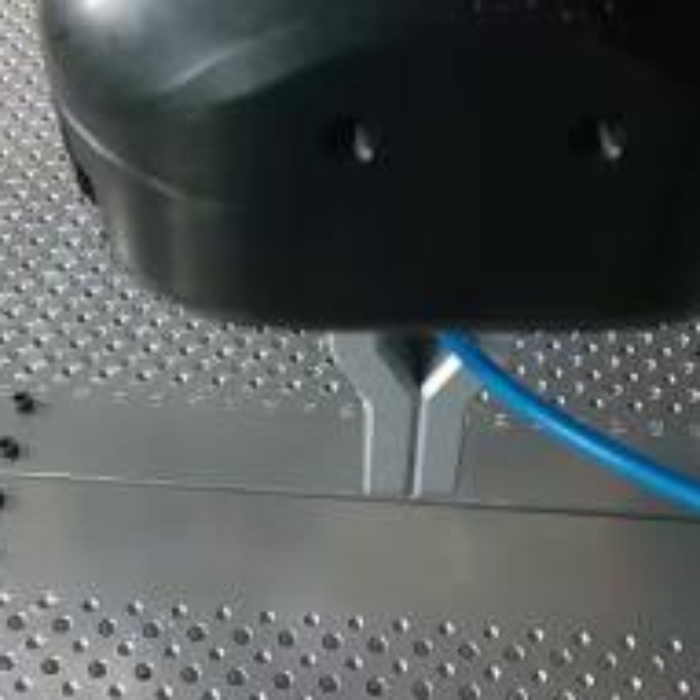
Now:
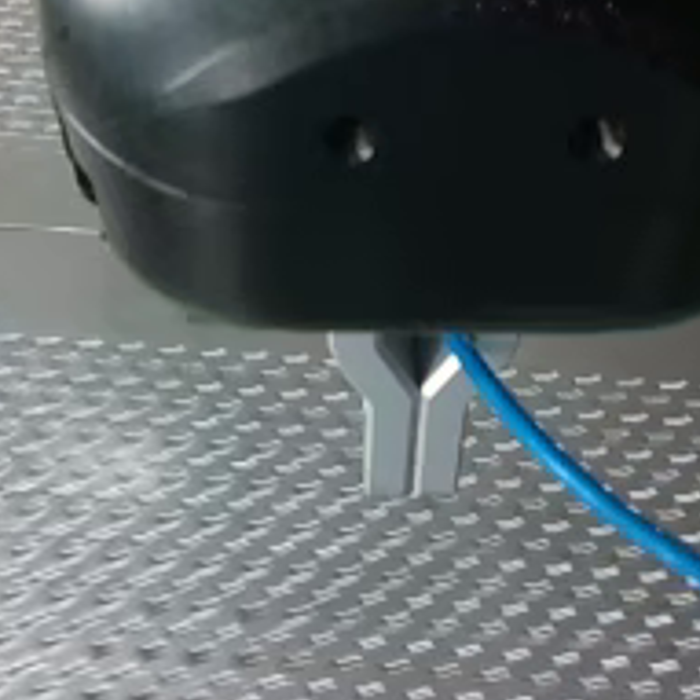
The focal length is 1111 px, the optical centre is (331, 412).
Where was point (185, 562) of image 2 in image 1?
out of view
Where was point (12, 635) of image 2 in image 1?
out of view
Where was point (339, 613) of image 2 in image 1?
out of view
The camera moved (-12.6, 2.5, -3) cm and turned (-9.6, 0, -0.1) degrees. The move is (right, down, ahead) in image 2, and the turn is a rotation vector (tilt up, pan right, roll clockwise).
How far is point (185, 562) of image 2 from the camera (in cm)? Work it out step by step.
Match in image 1: out of view, so can't triangulate
Depth by eye ≈ 47.9 cm
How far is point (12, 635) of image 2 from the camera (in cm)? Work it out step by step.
Match in image 1: out of view, so can't triangulate
Depth by eye ≈ 46.1 cm
